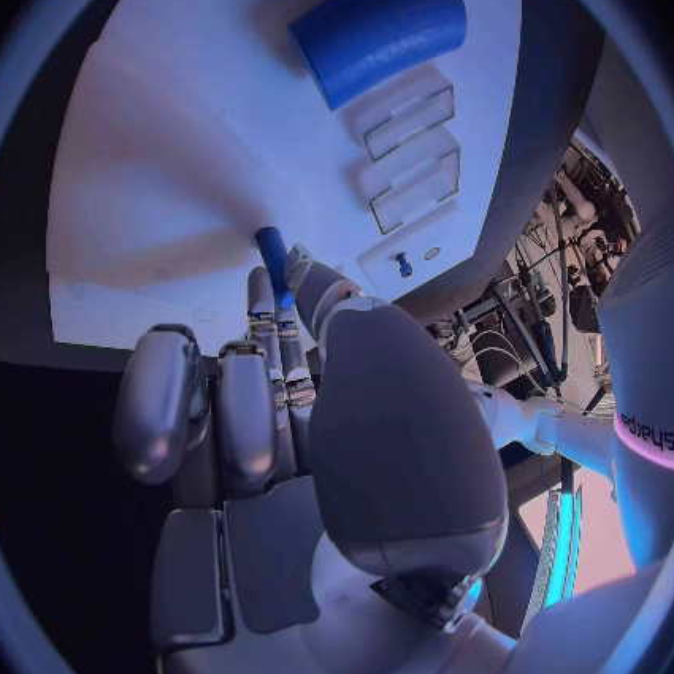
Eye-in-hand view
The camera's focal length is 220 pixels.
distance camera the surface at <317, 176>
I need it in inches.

Approximately 4.7 inches

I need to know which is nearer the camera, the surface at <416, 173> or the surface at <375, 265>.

The surface at <416, 173>

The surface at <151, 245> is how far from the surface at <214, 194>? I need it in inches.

Approximately 2.0 inches

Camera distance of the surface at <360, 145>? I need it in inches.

Approximately 4.3 inches

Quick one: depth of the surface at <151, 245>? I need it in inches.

Approximately 3.9 inches

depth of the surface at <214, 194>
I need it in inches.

Approximately 3.9 inches

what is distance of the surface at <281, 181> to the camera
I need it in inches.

Approximately 4.4 inches

